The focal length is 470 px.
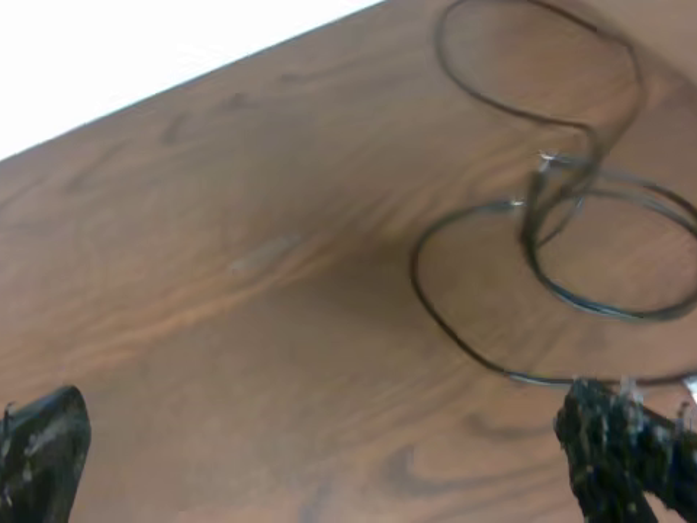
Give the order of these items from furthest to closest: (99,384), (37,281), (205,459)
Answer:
(37,281), (99,384), (205,459)

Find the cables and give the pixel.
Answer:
(609,249)

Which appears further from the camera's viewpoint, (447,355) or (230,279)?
(230,279)

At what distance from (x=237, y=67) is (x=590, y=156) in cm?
45.0

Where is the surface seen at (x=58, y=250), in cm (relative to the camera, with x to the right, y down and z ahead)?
(-33.3, -1.2, 51.6)

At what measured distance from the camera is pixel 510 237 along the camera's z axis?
0.468m

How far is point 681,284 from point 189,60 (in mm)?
604

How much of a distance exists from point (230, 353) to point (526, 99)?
431mm

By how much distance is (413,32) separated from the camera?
0.628m

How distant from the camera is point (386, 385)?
41.0 centimetres

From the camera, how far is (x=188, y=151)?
56.8cm

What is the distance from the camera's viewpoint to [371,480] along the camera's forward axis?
0.376 meters

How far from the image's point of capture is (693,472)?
6.7 centimetres

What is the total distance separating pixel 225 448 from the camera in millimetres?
397

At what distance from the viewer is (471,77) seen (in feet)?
1.896

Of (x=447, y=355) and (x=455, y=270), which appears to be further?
(x=455, y=270)

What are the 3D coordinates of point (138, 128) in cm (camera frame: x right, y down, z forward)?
(-27.5, -17.4, 59.7)

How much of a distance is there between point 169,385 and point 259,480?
0.122 metres
